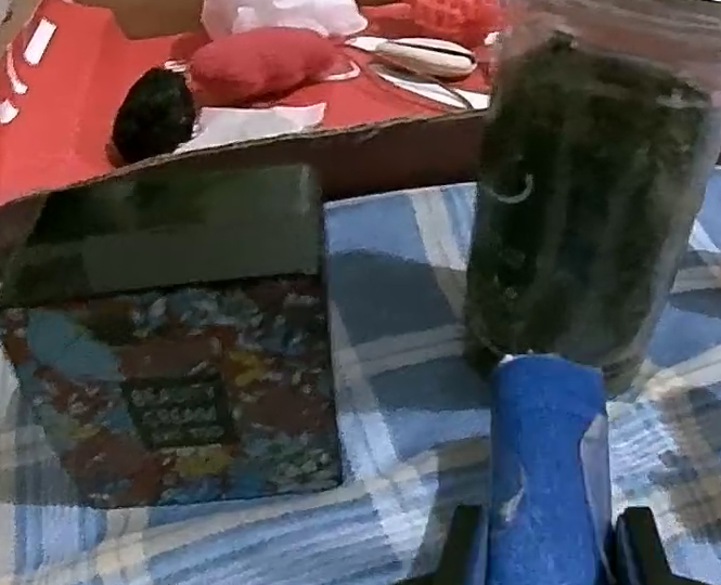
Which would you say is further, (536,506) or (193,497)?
(193,497)

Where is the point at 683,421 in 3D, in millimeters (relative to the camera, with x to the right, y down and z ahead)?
(87, 35, 164)

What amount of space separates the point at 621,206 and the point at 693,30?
4.2 cm

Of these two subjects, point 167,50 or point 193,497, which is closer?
point 193,497

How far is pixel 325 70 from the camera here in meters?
0.329

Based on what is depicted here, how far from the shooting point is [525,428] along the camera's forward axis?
4.88 inches

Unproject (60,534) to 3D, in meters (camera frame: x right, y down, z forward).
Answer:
(-0.078, 0.056, 0.147)

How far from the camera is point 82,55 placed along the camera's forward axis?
330mm

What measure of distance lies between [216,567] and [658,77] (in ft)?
0.451

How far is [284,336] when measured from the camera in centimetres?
12.6

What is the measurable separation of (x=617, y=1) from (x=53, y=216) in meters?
0.122

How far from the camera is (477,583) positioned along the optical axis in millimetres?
95

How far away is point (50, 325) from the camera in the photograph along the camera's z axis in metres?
0.116

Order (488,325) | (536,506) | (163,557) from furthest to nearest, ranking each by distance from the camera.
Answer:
(488,325) → (163,557) → (536,506)

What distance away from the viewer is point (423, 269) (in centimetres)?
21.9

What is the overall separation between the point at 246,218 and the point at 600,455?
8.4 cm

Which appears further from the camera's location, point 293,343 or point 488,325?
point 488,325

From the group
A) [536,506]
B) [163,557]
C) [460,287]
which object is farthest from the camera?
[460,287]

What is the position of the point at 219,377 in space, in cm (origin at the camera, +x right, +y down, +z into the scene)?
(-2.8, 1.6, 13.0)

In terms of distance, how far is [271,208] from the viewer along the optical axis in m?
0.133

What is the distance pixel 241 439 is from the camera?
0.467 ft

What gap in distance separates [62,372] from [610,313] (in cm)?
12.5

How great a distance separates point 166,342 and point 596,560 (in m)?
0.087
